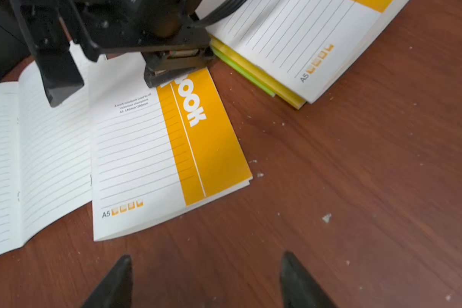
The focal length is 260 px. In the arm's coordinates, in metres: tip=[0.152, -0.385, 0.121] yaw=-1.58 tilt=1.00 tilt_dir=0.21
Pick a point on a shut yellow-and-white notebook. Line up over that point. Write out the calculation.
Shut yellow-and-white notebook: at (165, 151)
Going straight down, the gripper lands at: (256, 263)
Error right in the image ≈ -0.080 m
Error up in the image ≈ 0.092 m
Image right, in the arm's axes = (cos(yaw), sin(yaw)) = (cos(-1.58), sin(-1.58)) = (-0.009, -1.000)
Image up, in the arm's axes = (-sin(yaw), cos(yaw)) = (1.000, -0.009)
Move = error right × image right + error up × image up = -0.080 × (-0.009, -1.000) + 0.092 × (1.000, -0.009) = (0.093, 0.079) m
Target = tip + move = (0.152, -0.385) + (0.093, 0.079) = (0.245, -0.306) m
Length of the move = √(0.093² + 0.079²) = 0.122 m
Lined up before the move (within 0.02 m)? 0.122 ≥ 0.02, so no
